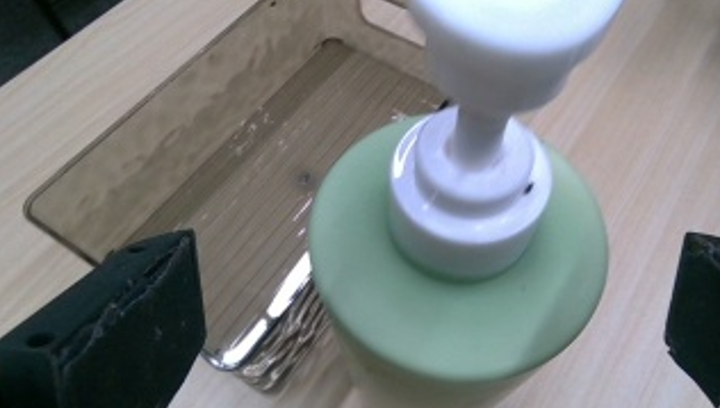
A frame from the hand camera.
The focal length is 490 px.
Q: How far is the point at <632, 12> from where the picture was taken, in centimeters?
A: I'd estimate 42.9 cm.
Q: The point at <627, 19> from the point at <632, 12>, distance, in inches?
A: Just about 0.4 in.
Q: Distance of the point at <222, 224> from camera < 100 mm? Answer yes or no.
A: no
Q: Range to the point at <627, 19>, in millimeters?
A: Its depth is about 424 mm.
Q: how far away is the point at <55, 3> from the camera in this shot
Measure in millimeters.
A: 1426 mm or so.
